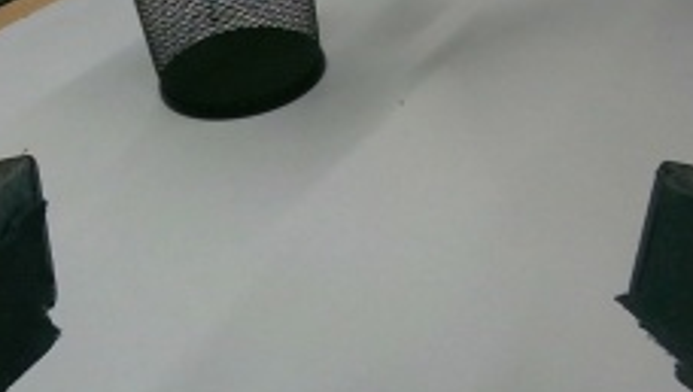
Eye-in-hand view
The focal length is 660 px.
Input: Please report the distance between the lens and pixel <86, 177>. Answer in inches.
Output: Around 10.7 inches.
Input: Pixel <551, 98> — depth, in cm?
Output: Around 28.3 centimeters.
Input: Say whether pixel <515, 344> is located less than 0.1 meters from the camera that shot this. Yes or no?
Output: No
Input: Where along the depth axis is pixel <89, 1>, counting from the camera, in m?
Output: About 0.439 meters from the camera.
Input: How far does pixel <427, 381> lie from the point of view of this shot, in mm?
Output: Estimated at 179 millimeters.
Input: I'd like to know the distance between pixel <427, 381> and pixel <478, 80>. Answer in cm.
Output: Looks like 16.3 centimeters.
